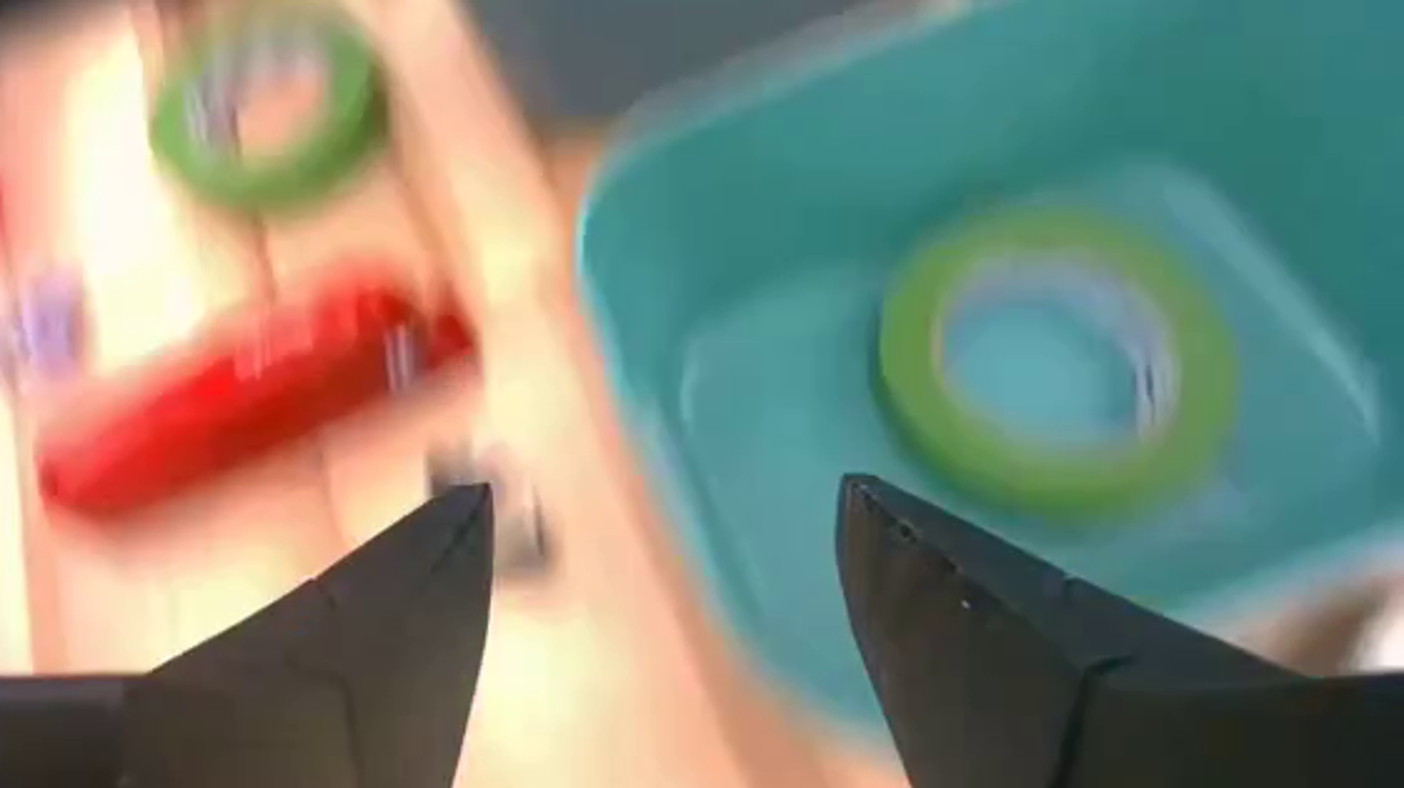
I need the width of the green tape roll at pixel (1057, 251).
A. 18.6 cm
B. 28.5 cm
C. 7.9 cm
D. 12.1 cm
D
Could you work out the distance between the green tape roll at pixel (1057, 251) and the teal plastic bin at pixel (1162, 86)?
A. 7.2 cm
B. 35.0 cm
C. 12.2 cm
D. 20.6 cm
A
